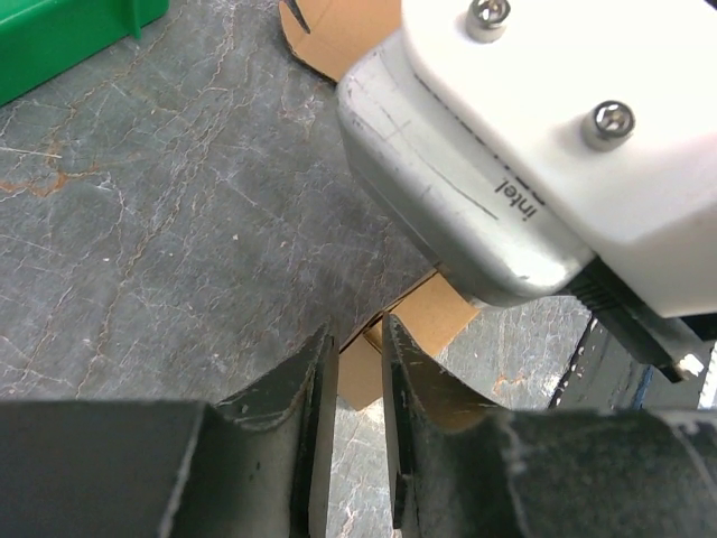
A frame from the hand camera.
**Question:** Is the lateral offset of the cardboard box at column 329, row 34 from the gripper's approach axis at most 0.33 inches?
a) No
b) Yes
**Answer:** a

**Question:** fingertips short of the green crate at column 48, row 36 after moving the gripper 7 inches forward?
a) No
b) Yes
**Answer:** a

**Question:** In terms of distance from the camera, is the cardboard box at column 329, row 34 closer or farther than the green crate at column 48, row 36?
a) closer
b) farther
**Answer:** b

